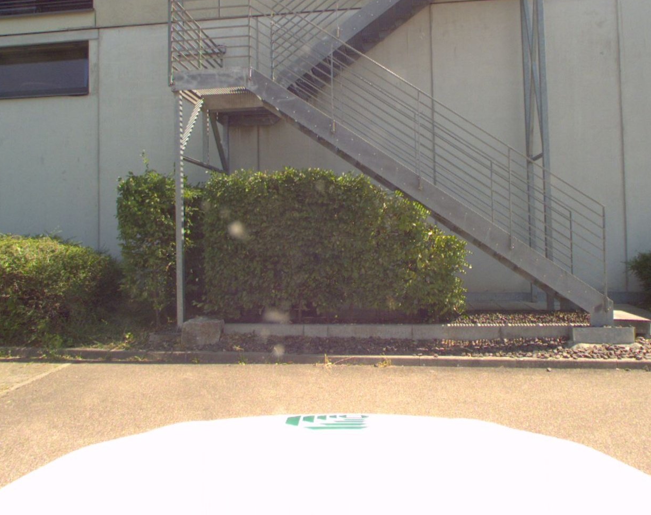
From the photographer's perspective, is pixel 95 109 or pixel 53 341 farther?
pixel 95 109

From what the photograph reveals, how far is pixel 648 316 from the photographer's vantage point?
699cm

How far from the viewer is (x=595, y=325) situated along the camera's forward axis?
5.87 meters

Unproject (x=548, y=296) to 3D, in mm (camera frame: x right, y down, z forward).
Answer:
(3051, 511, 7125)

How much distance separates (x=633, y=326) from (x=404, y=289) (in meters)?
2.57

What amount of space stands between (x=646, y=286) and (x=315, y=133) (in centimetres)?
532

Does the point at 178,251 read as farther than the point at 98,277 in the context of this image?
No

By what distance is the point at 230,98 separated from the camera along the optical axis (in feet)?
24.1

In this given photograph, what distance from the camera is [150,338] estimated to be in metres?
6.37

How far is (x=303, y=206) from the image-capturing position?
617cm

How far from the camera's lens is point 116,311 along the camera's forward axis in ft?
25.0

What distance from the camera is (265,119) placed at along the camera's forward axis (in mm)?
8484

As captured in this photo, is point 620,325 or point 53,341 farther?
point 53,341

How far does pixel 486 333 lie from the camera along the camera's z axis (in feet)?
20.0

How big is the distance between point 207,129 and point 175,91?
1.09 meters

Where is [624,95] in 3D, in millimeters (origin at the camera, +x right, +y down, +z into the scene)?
(4644, -2497, 7878)

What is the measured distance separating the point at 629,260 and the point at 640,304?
658mm

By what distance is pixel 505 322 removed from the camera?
6222 millimetres

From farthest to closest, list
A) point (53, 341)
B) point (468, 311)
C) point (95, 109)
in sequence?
point (95, 109) > point (468, 311) > point (53, 341)

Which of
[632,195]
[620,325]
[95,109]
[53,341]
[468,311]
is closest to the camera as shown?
[620,325]

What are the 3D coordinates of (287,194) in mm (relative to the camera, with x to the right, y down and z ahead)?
(-453, -760, 6140)

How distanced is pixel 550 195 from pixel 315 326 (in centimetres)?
368

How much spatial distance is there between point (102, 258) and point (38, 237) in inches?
66.6
